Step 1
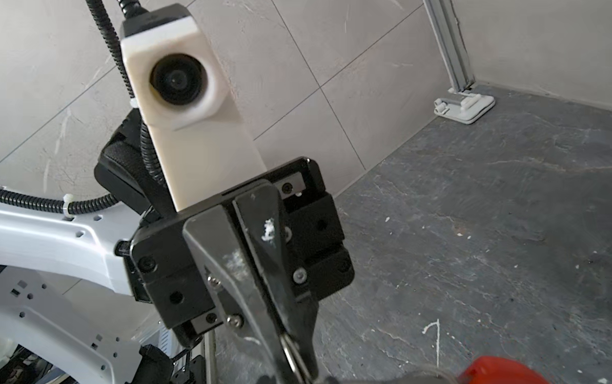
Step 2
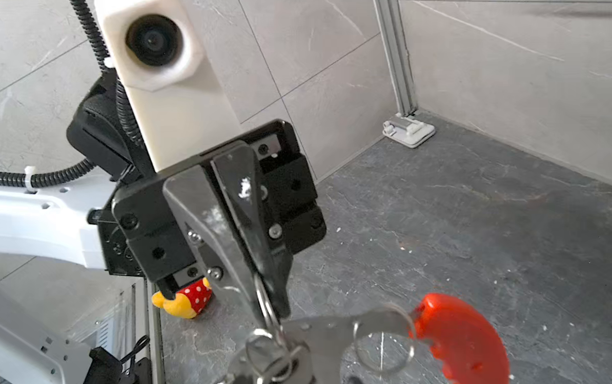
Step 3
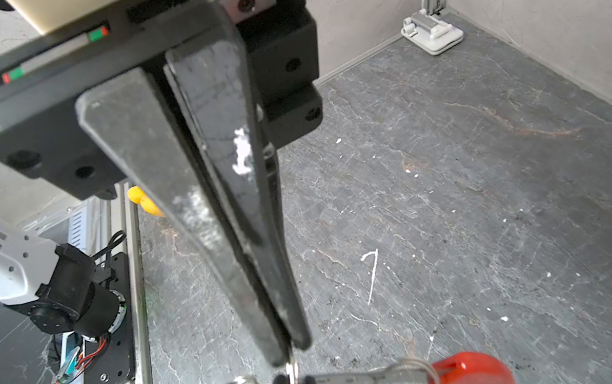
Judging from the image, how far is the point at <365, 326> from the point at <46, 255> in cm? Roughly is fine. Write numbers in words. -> thirty-eight centimetres
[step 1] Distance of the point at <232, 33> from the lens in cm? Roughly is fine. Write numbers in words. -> sixty-four centimetres
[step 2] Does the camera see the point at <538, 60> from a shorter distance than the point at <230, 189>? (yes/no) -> no
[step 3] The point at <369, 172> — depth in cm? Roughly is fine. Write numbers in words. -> fifty-three centimetres
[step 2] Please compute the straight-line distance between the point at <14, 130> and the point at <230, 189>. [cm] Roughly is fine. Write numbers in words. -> sixty-four centimetres
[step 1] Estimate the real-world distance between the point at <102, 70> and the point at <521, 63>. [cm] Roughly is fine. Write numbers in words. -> seventy-five centimetres
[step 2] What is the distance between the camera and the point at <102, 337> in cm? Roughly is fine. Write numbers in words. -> sixty-nine centimetres
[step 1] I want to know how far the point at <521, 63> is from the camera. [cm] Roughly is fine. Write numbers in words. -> sixty-three centimetres
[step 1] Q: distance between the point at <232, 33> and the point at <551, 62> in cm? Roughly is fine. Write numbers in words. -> fifty-five centimetres
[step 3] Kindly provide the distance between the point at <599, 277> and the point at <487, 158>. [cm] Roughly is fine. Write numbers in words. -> eighteen centimetres
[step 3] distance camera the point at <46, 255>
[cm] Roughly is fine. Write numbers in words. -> forty centimetres
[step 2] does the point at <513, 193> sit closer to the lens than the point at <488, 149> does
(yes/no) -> yes
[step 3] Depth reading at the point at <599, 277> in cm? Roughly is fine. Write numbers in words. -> thirty-seven centimetres
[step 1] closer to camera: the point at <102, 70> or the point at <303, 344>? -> the point at <303, 344>
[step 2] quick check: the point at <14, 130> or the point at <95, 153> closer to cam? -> the point at <95, 153>
